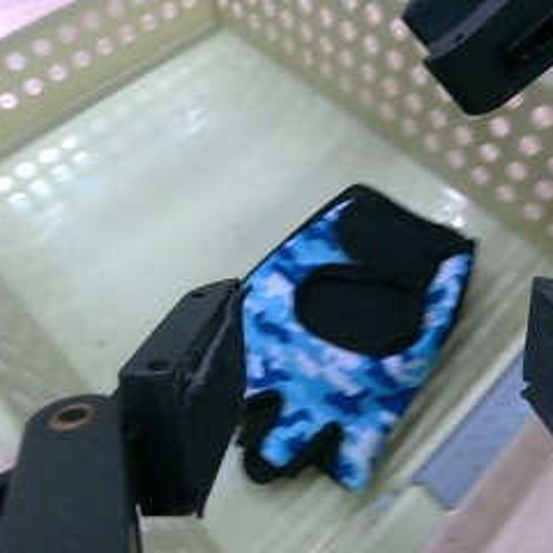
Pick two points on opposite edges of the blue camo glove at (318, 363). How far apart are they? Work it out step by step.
Real size ~ 12.7 cm
Opposite edges: (260, 480), (397, 206)
Size in pixels = sqrt((397 - 260)**2 + (480 - 206)**2) = 306 px
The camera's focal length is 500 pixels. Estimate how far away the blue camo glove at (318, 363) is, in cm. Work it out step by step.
Distance = focal length * real size / size in pixels = 500 * 12.7 / 306 = 20.8 cm
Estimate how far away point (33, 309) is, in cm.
23.2
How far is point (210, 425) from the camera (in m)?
0.080
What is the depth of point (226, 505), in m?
0.193
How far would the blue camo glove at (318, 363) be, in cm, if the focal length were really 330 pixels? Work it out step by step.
Distance = focal length * real size / size in pixels = 330 * 12.7 / 306 = 13.7 cm
